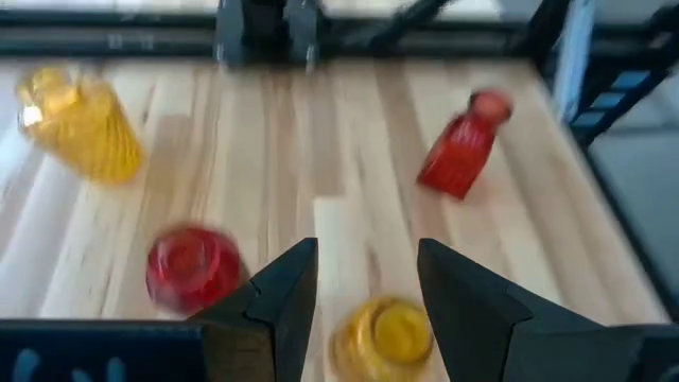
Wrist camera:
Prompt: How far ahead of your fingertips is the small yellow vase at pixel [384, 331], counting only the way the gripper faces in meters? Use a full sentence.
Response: Looking down the gripper's axis, the fingertips are behind the small yellow vase at pixel [384, 331] by 0.053 m.

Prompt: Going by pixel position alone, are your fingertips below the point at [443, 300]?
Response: No.

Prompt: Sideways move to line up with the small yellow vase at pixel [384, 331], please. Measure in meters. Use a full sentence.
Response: Measured left/right from the fingertips, the small yellow vase at pixel [384, 331] sits 0.013 m to the right.

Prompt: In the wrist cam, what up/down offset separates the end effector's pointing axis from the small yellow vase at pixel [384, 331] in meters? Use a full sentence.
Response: In the wrist view, the vertical jog that puts the tool tip in line with the small yellow vase at pixel [384, 331] is 0.079 m down.

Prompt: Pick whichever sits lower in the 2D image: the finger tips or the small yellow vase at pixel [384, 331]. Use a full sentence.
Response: The small yellow vase at pixel [384, 331] is lower in the 2D image.

